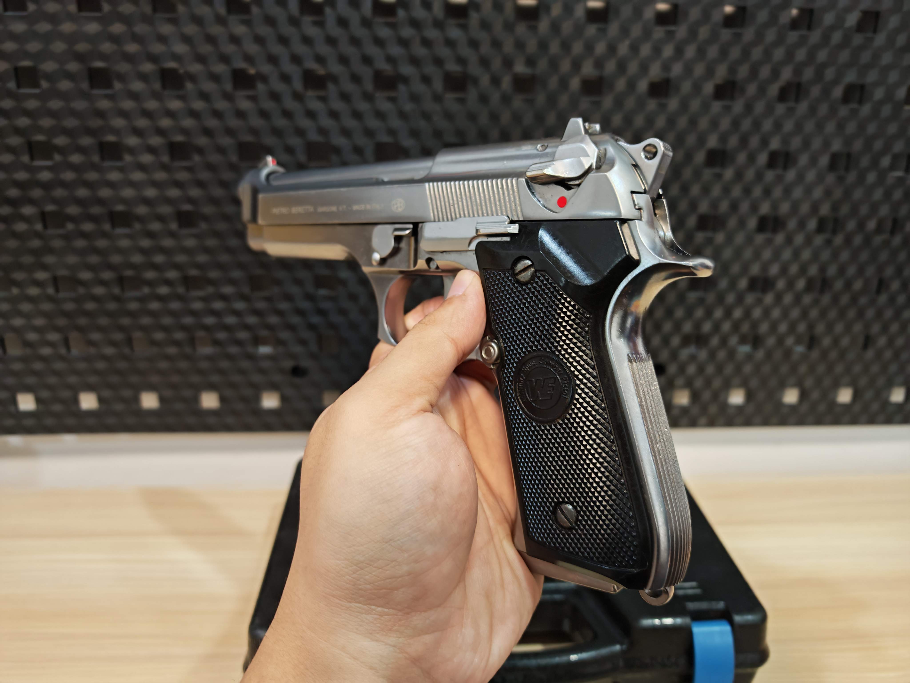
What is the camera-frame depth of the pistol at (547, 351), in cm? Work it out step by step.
Edge pixels: (572, 116), (572, 582)
Real size across the view ≈ 17.9 cm
Size in the image = 582 − 116 = 466 px
Focal length ≈ 630 px
Distance = focal length × real size ÷ size in the image = 630 × 17.9 ÷ 466 = 24.2 cm
